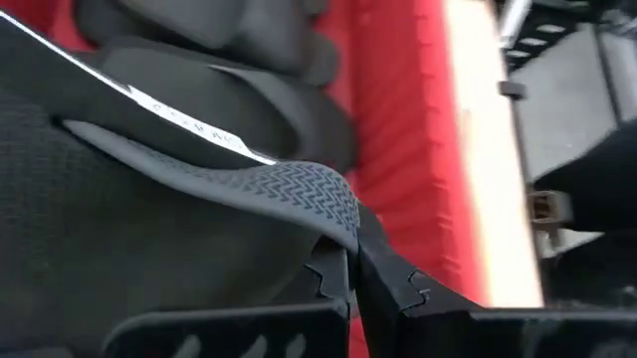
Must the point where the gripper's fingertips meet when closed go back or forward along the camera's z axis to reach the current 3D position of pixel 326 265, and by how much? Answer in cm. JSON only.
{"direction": "back", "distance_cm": 3.4}

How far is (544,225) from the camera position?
0.489 meters

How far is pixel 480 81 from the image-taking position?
1.882 feet

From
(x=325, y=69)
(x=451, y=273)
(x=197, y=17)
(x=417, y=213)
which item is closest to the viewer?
(x=451, y=273)

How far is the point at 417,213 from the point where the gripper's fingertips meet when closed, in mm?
195

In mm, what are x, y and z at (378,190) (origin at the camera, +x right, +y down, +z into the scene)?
(65, 9, 364)

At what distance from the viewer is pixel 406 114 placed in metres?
0.310

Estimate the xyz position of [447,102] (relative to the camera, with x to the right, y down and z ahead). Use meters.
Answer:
(0.106, -0.067, 0.270)

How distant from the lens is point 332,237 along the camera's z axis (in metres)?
0.089

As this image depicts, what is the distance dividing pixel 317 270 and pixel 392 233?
0.273 metres

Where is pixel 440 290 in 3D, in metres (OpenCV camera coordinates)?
(0.024, 0.022, 0.064)

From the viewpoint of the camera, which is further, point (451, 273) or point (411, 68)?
point (411, 68)

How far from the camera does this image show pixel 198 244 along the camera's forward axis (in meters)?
0.123

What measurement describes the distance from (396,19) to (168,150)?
30.1 centimetres

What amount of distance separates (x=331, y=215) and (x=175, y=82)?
10.73 inches

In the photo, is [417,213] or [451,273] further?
[417,213]

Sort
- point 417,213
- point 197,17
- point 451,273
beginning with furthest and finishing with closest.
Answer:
point 197,17 → point 417,213 → point 451,273

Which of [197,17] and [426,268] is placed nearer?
[426,268]

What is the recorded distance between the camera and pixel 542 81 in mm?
1890

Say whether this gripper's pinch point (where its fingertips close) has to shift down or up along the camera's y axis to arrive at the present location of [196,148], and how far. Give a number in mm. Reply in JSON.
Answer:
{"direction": "up", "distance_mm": 30}

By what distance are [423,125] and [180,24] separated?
0.268m

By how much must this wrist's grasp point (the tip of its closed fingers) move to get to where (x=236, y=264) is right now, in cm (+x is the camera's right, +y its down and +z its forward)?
(-4.4, 1.3, 1.7)

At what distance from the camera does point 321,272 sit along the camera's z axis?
0.235ft

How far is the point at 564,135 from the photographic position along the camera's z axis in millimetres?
1794

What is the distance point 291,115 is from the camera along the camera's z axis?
344 mm

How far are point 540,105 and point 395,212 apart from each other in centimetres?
196.0

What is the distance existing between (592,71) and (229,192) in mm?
2697
